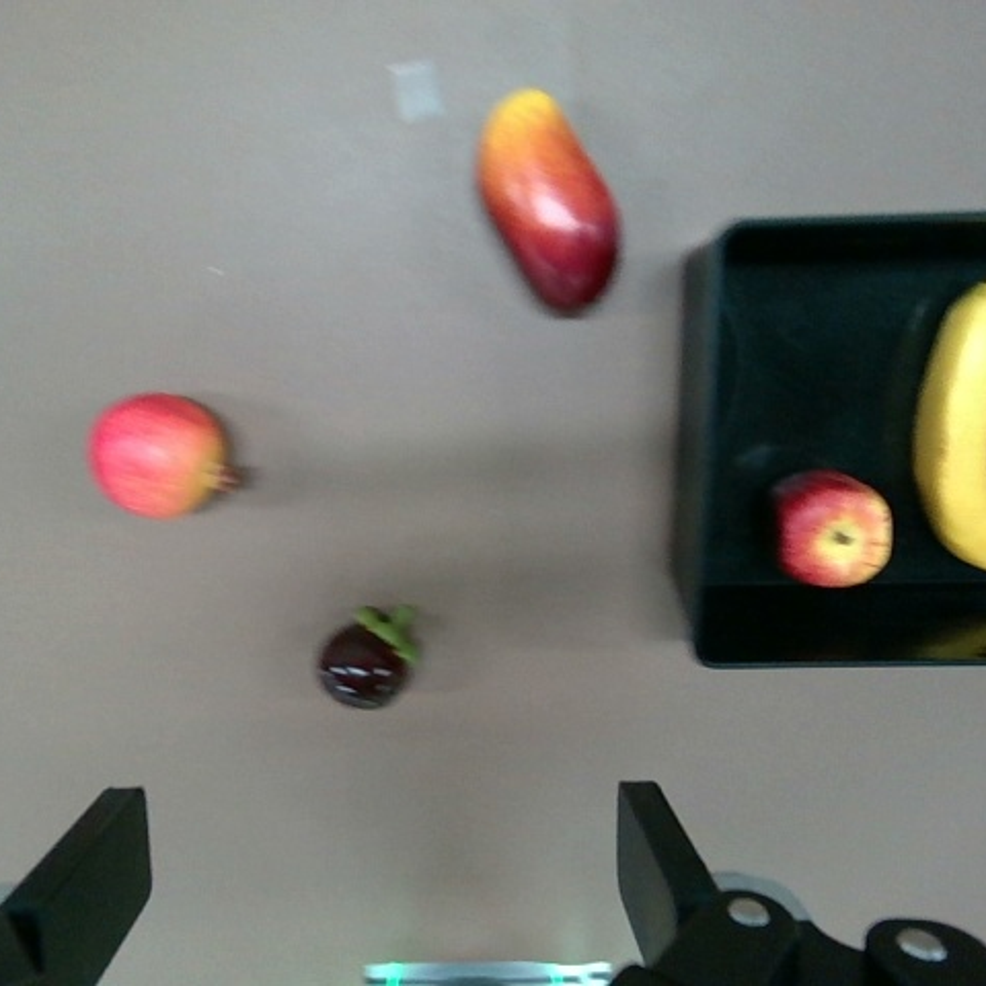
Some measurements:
<question>Which way is the small dark fruit located at (x=366, y=662) from the gripper, left or right?
1) left
2) right</question>
<answer>1</answer>
<question>Along the line the hand is pointing, how far ahead of the fingertips does the small dark fruit located at (x=366, y=662) lie?
1) 34cm
2) 51cm</question>
<answer>1</answer>
